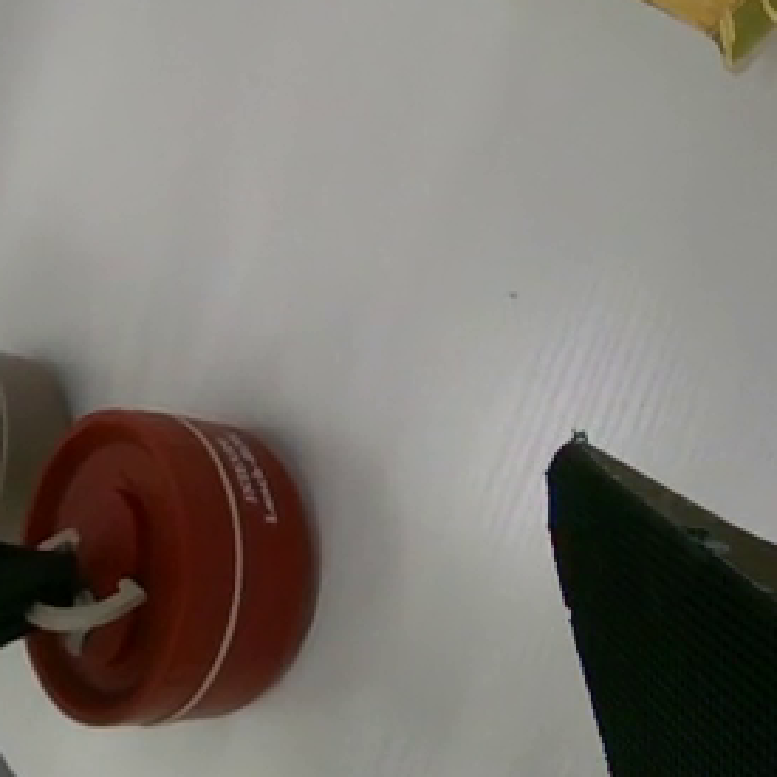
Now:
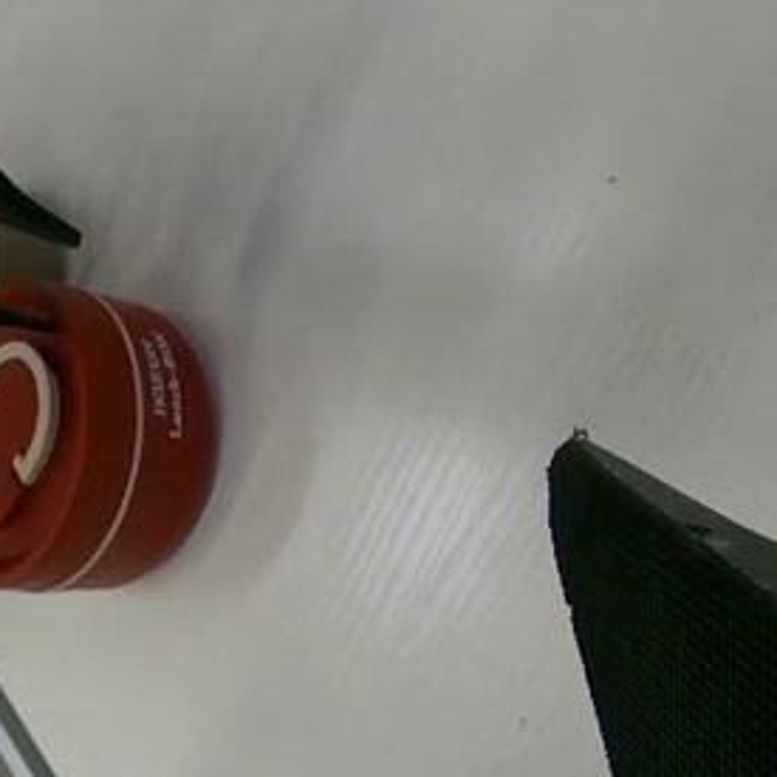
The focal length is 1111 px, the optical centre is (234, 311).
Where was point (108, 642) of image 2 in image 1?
[141, 772]
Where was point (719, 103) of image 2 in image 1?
[589, 219]
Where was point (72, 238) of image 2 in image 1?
[70, 400]
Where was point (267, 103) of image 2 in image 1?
[228, 259]
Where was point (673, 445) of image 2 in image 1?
hidden
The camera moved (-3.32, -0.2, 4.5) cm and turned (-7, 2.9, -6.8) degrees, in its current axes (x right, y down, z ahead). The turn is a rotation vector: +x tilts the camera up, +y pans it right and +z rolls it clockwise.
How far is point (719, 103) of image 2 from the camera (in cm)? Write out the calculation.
Match in image 1: (589, 219)
Lens distortion: small
Corrected for the turn = (589, 219) rotated by (7, -2.9, 6.8) degrees = (549, 123)
Parallax in x = 549 - 719 = -170 px
Pixels from centre = 549 - 234 = 315 px
Depth = (focal length * move right - pixels from centre * move ahead) / parallax = (1111 * (-3.32) - 315 * 4.5) / (-170) = (-3688.52 - 1417.5) / (-170) = -5106.02 / (-170) = 30.0 cm
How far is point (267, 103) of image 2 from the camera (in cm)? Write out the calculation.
Match in image 1: (228, 259)
Lens distortion: small
Corrected for the turn = (228, 259) rotated by (7, -2.9, 6.8) degrees = (186, 118)
Parallax in x = 186 - 267 = -81 px
Pixels from centre = 186 - 234 = -48 px
Depth = (focal length * move right - pixels from centre * move ahead) / parallax = (1111 * (-3.32) - (-48) * 4.5) / (-81) = (-3688.52 - (-216)) / (-81) = -3472.52 / (-81) = 42.9 cm
